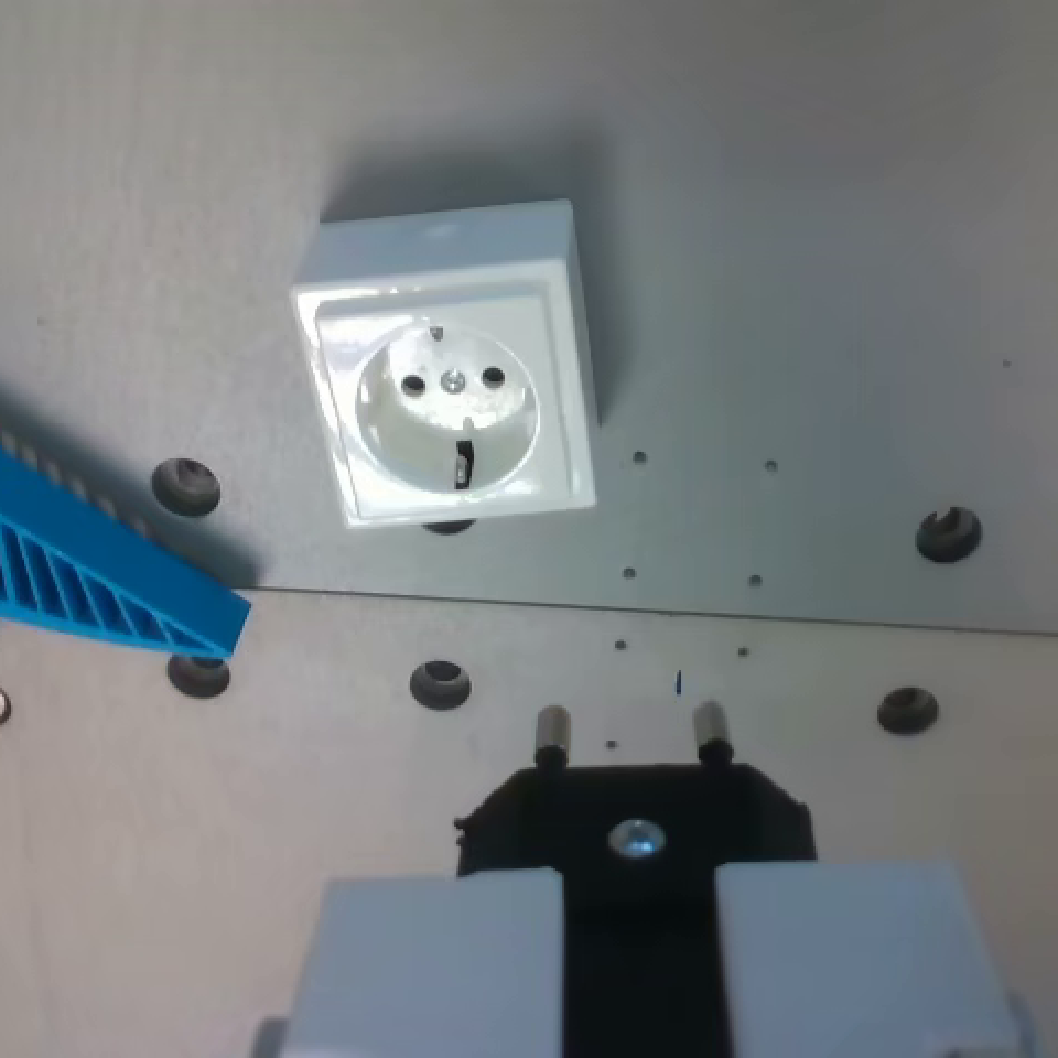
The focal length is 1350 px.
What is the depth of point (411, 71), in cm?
31.5
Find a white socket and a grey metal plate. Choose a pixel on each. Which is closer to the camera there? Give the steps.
White socket: pixel (441, 329), depth ~ 29.7 cm
Grey metal plate: pixel (922, 254), depth ~ 33.7 cm
Compare the depths: 29.7 < 33.7
Closer to the camera: white socket
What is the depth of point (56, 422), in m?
0.359
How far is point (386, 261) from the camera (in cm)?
30.2
